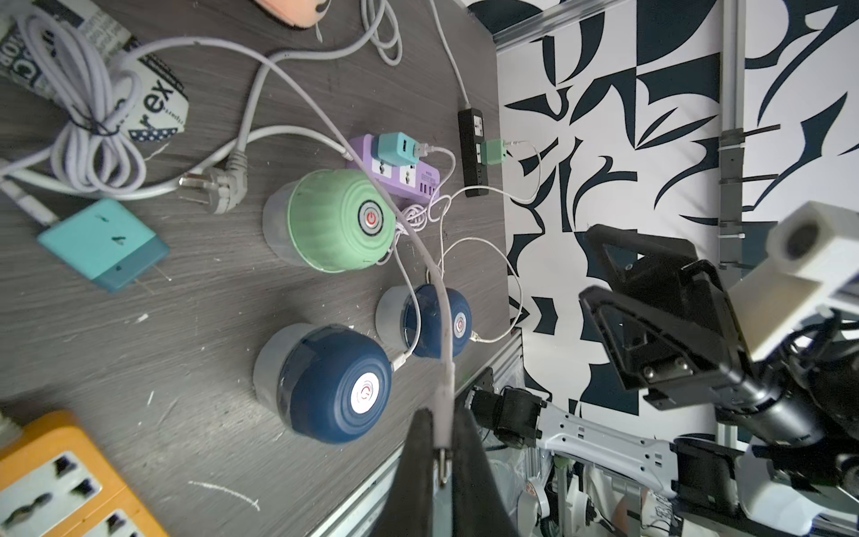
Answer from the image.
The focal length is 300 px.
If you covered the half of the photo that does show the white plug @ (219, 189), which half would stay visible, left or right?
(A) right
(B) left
(A)

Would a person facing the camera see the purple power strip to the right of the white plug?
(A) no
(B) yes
(A)

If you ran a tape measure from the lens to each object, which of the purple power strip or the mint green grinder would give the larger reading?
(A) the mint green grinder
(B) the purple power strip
(B)

